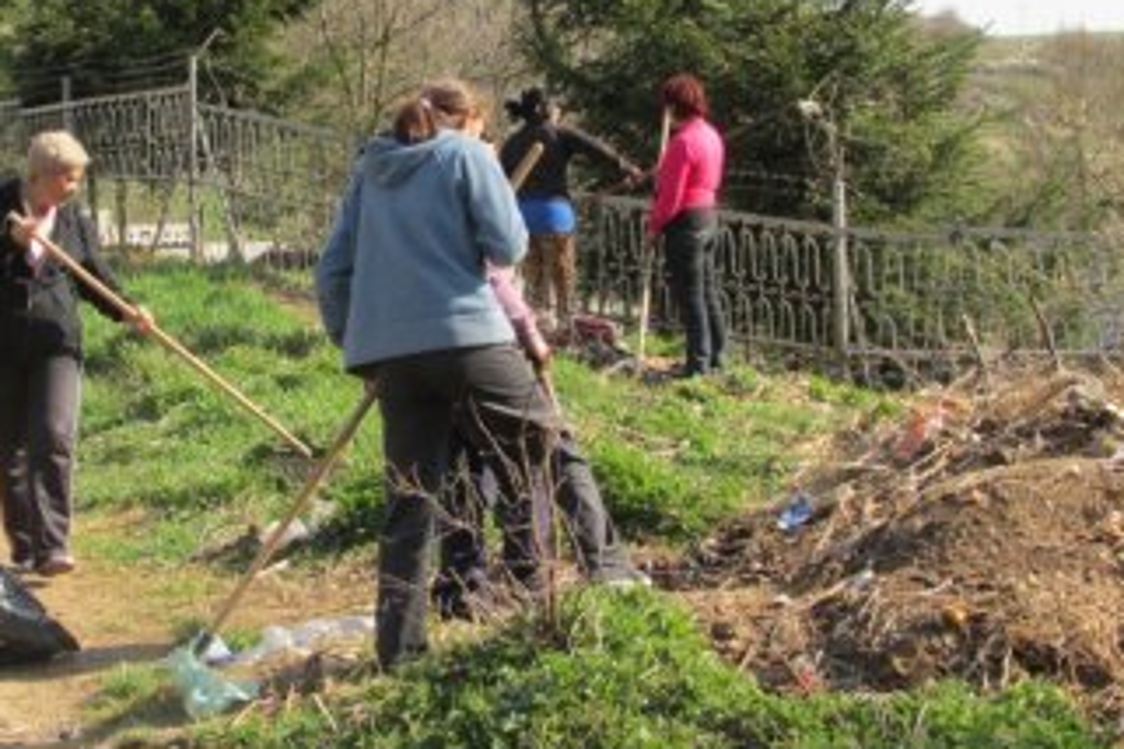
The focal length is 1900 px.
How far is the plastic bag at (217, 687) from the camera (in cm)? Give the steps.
Edge pixels: (172, 653), (250, 702)
Real size ~ 26.4 cm
Size in the image = sqrt((250 - 172)**2 + (702 - 653)**2) = 92 px
Depth = focal length * real size / size in the image = 1900 * 26.4 / 92 = 545.2 cm
